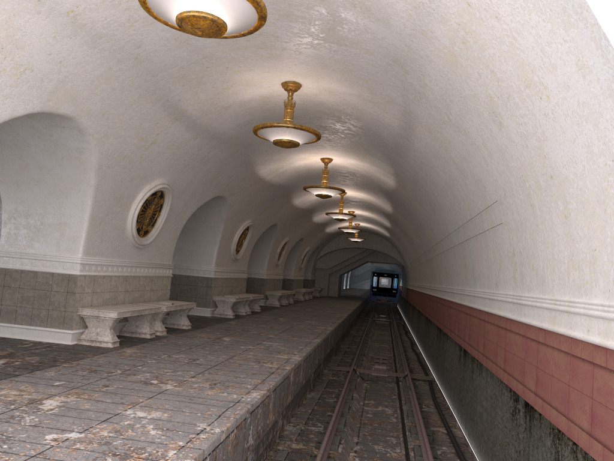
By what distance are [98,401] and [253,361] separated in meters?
2.90

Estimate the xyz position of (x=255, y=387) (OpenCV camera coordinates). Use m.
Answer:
(-0.56, 1.68, 5.70)

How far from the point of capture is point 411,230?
55.8 ft

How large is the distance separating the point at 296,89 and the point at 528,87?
4.56 m

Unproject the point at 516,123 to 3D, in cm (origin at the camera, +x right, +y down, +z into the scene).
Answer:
(166, -85, 422)

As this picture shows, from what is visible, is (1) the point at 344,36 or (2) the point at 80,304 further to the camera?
(2) the point at 80,304

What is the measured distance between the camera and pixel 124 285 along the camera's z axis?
8.86 m

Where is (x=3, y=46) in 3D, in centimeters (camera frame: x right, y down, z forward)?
(-276, -167, 483)

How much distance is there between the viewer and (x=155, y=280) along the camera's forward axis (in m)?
10.1

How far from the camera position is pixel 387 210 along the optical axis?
1802cm

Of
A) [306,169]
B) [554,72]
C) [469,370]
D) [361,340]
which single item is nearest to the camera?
[554,72]

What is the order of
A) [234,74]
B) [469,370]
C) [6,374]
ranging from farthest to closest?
[469,370]
[234,74]
[6,374]

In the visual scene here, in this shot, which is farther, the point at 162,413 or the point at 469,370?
the point at 469,370

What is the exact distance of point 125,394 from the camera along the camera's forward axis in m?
4.94

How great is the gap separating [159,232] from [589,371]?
26.3ft

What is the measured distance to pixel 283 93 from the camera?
8224 millimetres

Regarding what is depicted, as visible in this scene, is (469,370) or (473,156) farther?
(469,370)

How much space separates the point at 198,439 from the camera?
383cm

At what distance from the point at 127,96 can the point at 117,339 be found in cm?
341

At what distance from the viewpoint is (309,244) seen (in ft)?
87.0

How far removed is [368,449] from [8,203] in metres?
6.27

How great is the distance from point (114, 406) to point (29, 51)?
341cm

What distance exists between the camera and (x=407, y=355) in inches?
659
